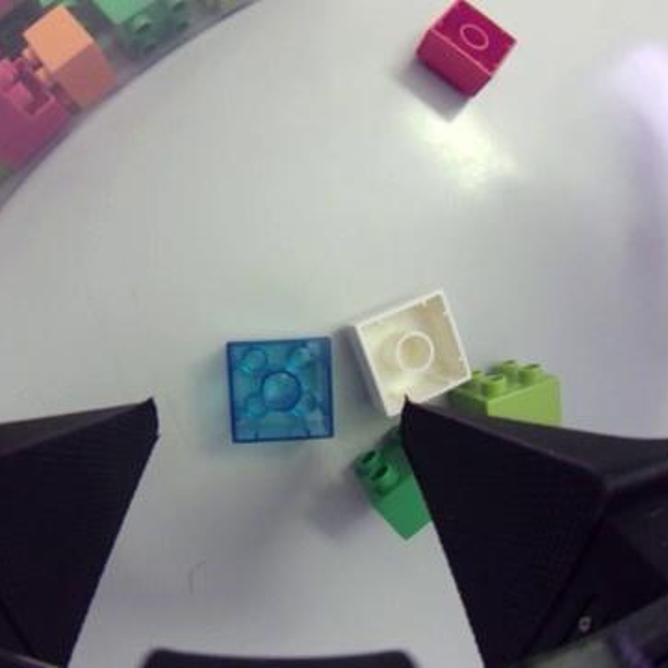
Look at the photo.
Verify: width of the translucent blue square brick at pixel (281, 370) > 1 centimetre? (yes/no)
Yes.
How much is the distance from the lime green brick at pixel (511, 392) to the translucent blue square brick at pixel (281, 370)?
7.5 centimetres.
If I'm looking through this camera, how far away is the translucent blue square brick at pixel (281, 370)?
12.5 centimetres.
